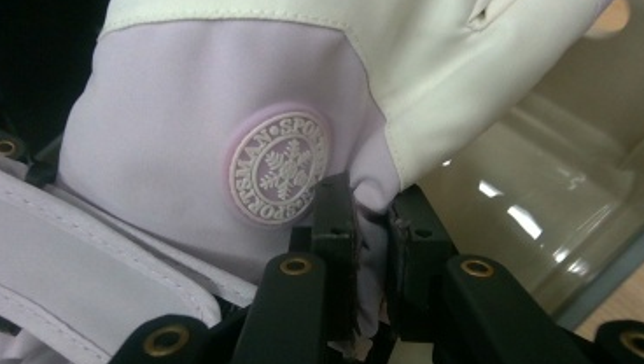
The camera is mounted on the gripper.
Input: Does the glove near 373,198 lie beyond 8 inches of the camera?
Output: nope
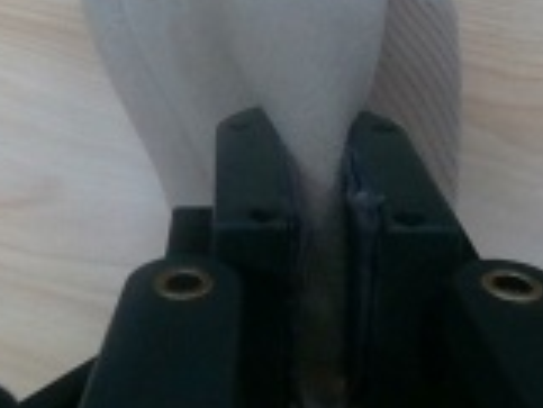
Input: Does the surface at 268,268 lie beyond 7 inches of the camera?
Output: nope
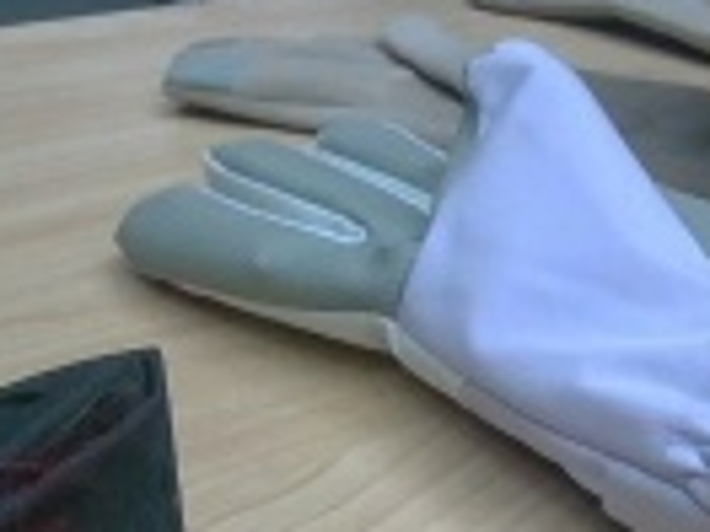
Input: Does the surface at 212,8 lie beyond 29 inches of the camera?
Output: nope
